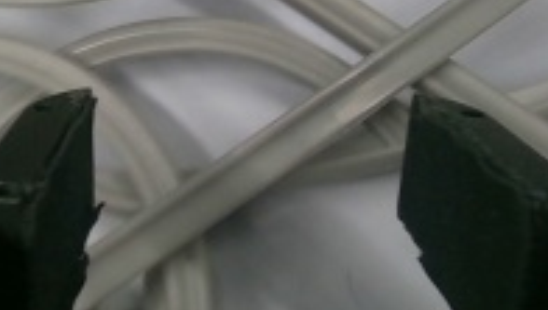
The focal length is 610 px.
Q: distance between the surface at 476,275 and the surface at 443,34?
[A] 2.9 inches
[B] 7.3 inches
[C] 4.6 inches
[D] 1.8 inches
[A] 2.9 inches
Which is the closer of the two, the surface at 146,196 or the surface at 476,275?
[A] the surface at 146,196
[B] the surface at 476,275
[B] the surface at 476,275
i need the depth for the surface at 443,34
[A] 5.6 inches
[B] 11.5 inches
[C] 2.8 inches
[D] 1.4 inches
[A] 5.6 inches
